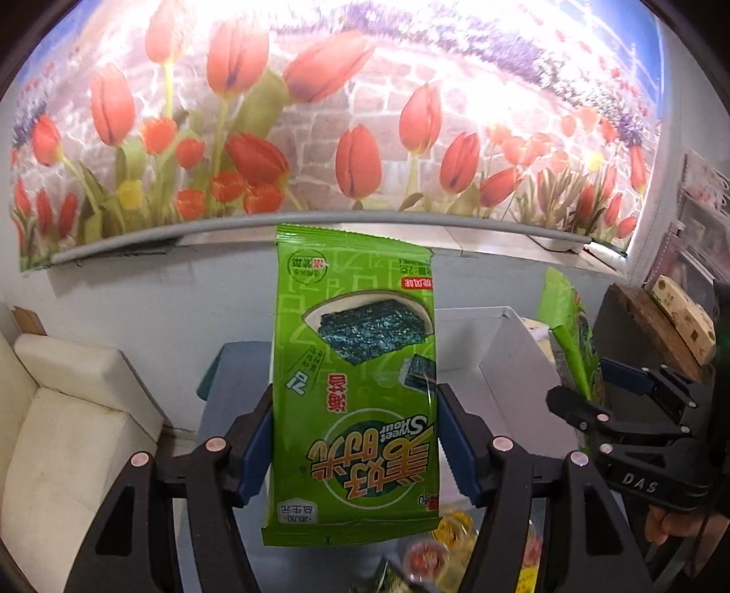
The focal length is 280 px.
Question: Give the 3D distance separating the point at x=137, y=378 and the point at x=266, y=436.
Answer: They're about 0.782 m apart.

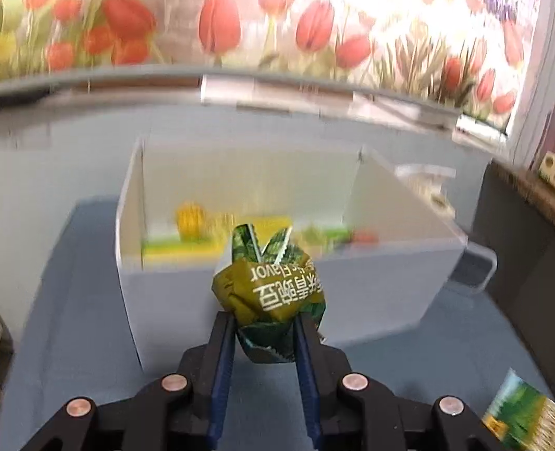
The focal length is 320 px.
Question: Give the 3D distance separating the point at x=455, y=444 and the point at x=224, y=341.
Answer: They're about 0.072 m apart.

